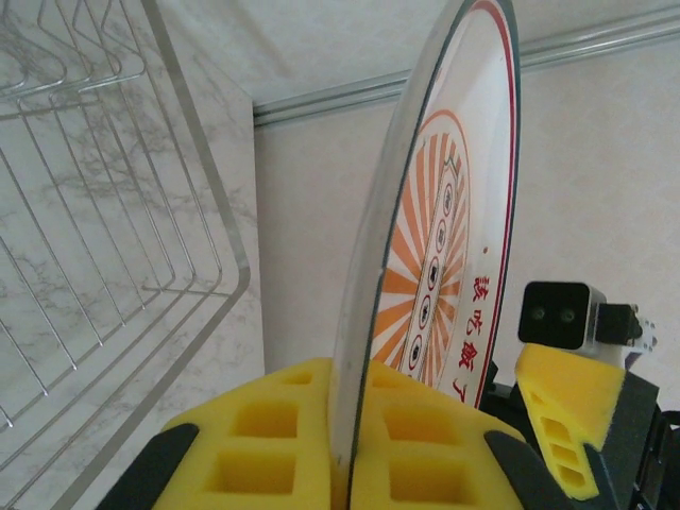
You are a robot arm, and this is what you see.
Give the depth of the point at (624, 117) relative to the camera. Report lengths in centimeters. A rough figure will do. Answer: ~62 centimeters
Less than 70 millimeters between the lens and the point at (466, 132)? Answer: no
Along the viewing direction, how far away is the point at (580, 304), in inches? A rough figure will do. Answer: ~9 inches
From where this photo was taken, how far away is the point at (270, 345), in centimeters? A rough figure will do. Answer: ~75 centimeters
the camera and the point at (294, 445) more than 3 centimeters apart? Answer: yes
